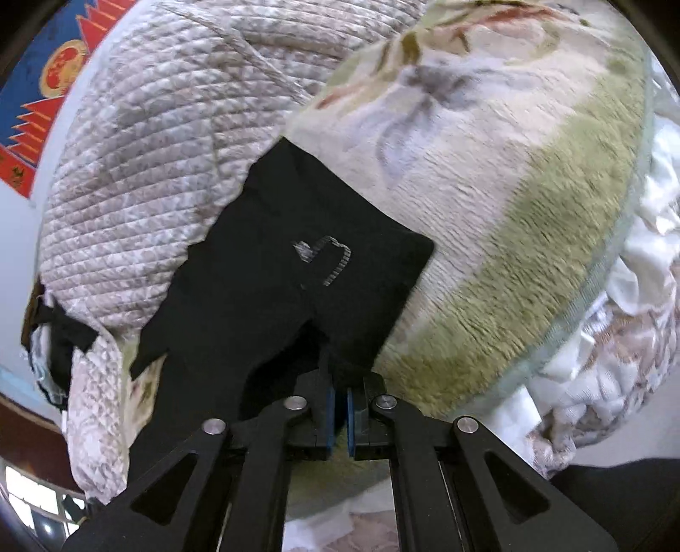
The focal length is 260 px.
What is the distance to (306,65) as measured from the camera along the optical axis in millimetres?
369

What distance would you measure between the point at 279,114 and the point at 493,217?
1.558ft

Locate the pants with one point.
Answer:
(297, 276)

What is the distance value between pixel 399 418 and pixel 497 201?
107 mm

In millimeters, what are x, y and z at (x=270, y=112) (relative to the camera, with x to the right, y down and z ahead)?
(-131, -334, 416)

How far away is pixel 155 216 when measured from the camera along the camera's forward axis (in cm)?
44.5

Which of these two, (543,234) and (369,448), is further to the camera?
(543,234)

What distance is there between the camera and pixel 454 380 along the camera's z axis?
0.333ft

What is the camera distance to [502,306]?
9.9 cm

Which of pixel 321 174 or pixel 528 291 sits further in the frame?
pixel 321 174

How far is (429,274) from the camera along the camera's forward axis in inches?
5.19

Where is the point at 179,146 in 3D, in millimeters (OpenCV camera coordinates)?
(-294, -256, 368)

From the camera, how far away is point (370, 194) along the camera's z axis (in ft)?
0.617

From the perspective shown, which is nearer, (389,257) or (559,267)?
(559,267)

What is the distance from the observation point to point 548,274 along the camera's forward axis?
0.280ft

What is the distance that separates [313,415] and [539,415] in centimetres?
9.8

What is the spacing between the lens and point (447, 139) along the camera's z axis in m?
0.137

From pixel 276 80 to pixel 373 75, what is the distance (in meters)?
0.211
